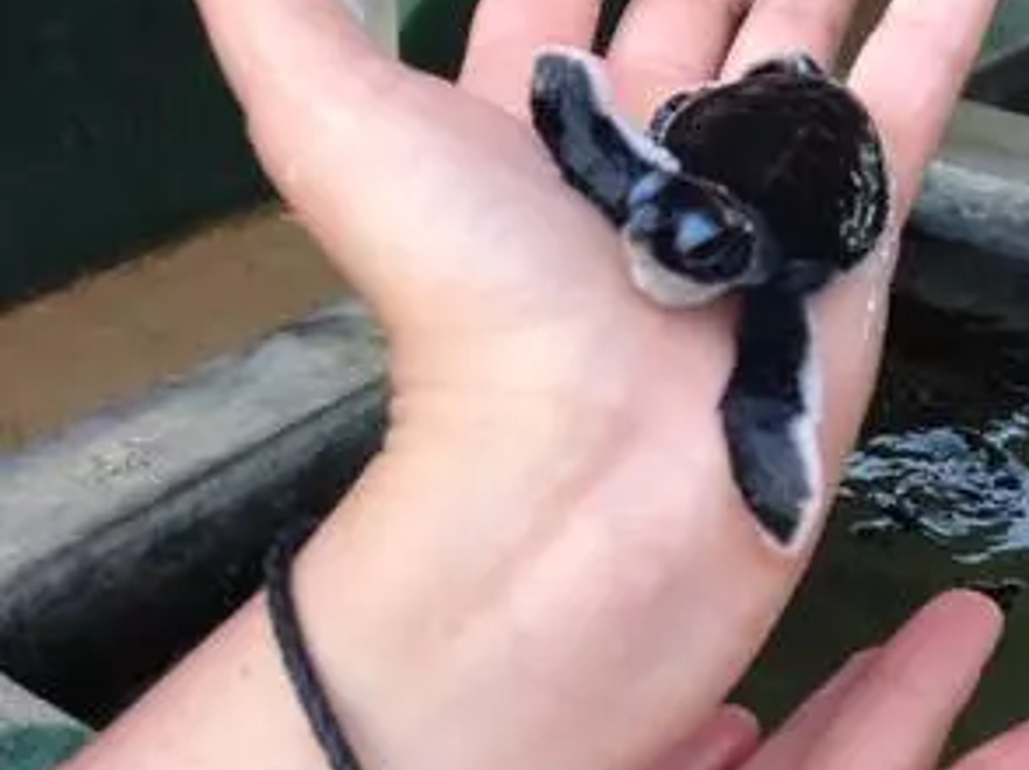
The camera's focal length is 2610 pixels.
- Estimate depth: the surface at column 334, row 71. Round it. Spell it out.
- Forty centimetres
- I need to know which of the surface at column 141, row 642 and the baby sea turtle near column 736, row 232 is farther from the camera.
- The surface at column 141, row 642
- Is the surface at column 155, row 565 more in the foreground than the surface at column 442, row 470?
- No
